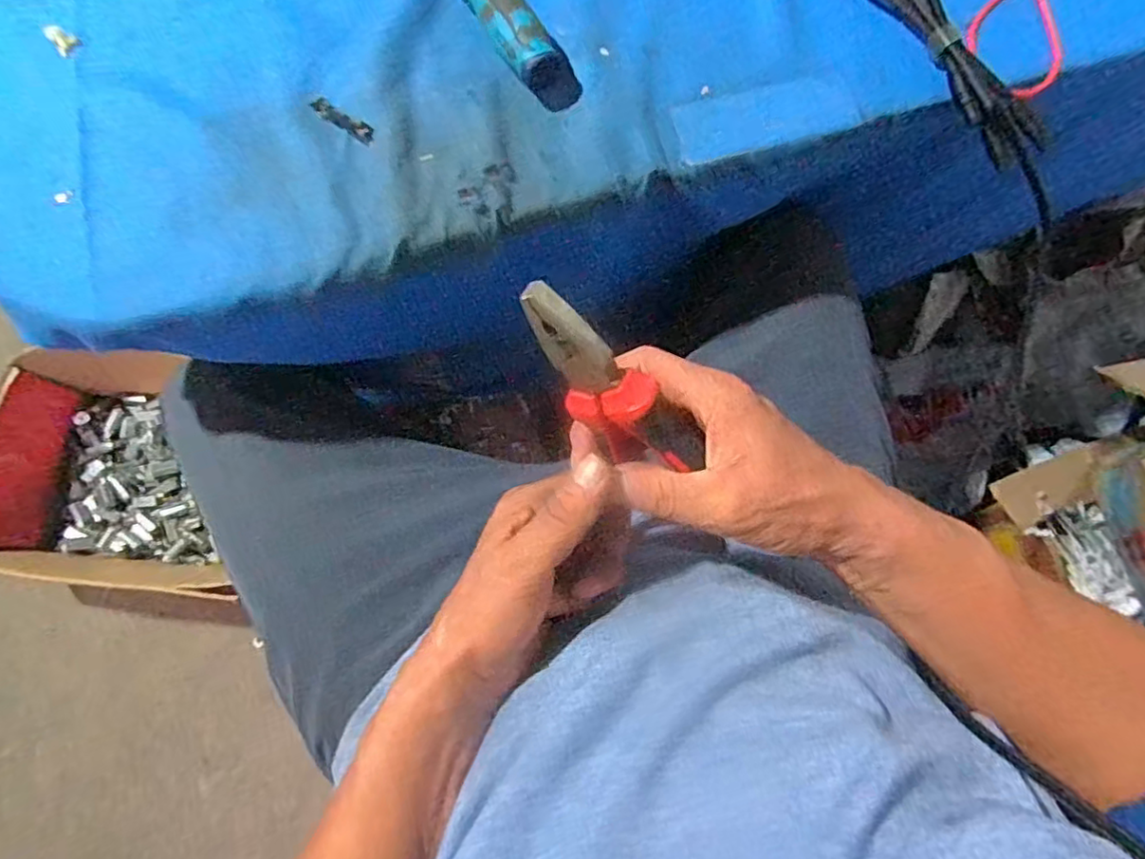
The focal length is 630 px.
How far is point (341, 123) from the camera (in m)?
0.375
